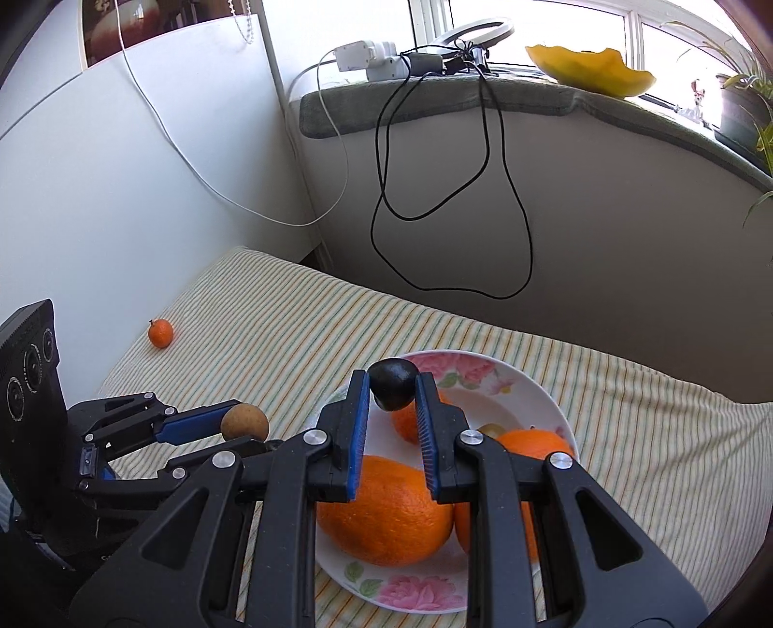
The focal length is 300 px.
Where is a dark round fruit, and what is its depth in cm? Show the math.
Pixel: (393, 376)
Endpoints: (387, 358), (402, 407)
Size in pixels = √((402 − 387)² + (407 − 358)²) = 51 px
Actual size ≈ 2.2 cm
Distance from the camera = focal length × actual size / size in pixels = 300 × 2.2 / 51 = 12.9 cm
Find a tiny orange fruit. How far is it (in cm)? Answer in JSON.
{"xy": [159, 332], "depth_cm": 29.4}
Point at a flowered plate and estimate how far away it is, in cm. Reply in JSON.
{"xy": [492, 391], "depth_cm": 19.1}
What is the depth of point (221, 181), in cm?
38.9
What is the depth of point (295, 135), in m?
0.455
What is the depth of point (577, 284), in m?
0.374
